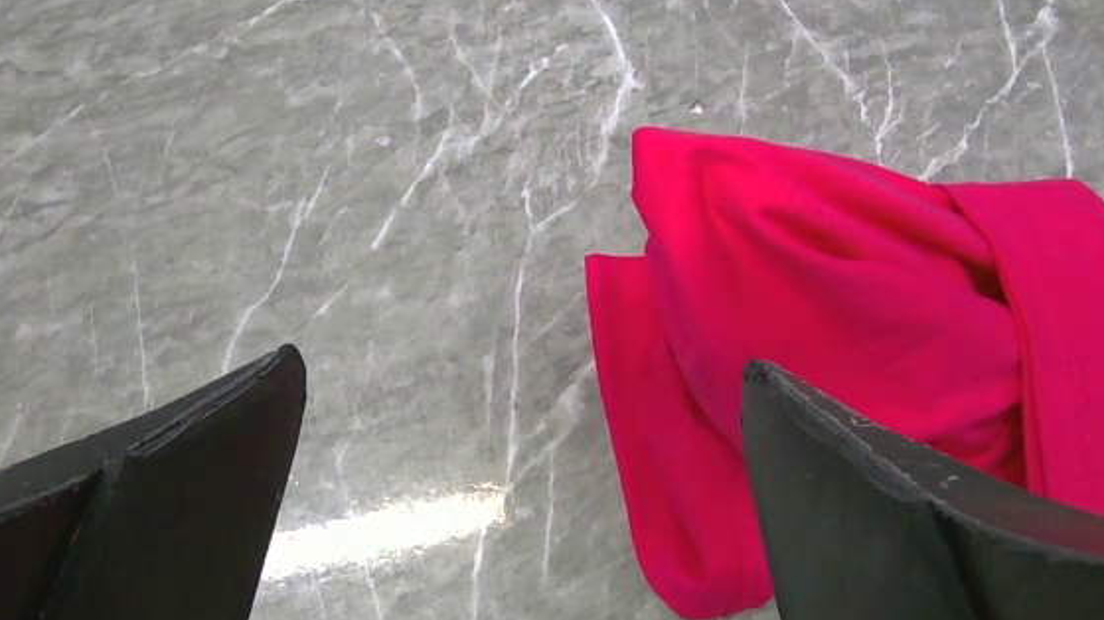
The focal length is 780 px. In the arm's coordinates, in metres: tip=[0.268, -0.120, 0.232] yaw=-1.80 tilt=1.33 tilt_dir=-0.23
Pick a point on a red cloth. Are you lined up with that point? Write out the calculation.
Red cloth: at (994, 320)
Spot straight below the gripper: (522, 532)
Offset right in the image ≈ 0.185 m
Offset up in the image ≈ 0.072 m
Image right, in the arm's axes = (cos(yaw), sin(yaw)) = (cos(-1.80), sin(-1.80)) = (-0.227, -0.974)
Image up, in the arm's axes = (-sin(yaw), cos(yaw)) = (0.974, -0.227)
Move = offset right × image right + offset up × image up = 0.185 × (-0.227, -0.974) + 0.072 × (0.974, -0.227) = (0.028, -0.197) m
Goal = tip + move = (0.268, -0.120) + (0.028, -0.197) = (0.296, -0.317) m
Length of the move = √(0.028² + (-0.197)²) = 0.199 m
Lined up (within 0.02 m)? 0.199 ≥ 0.02, so no
